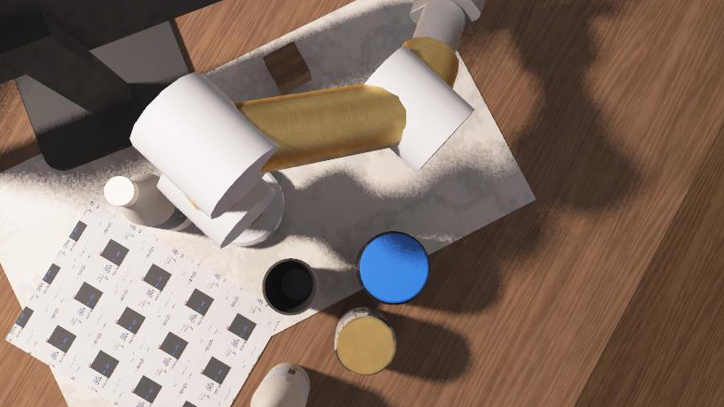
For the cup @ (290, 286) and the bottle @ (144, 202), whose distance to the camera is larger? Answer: The cup.
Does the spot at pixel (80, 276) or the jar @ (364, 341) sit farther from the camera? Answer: The spot at pixel (80, 276).
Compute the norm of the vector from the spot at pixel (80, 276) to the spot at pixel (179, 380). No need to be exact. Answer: 0.19 meters.
